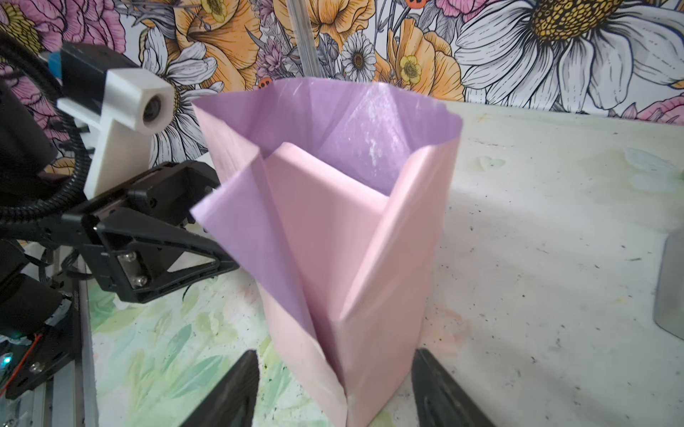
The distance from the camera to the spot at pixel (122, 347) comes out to 0.284 meters.
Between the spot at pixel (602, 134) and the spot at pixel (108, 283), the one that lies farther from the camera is the spot at pixel (602, 134).
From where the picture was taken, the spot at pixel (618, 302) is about 0.203 meters away.
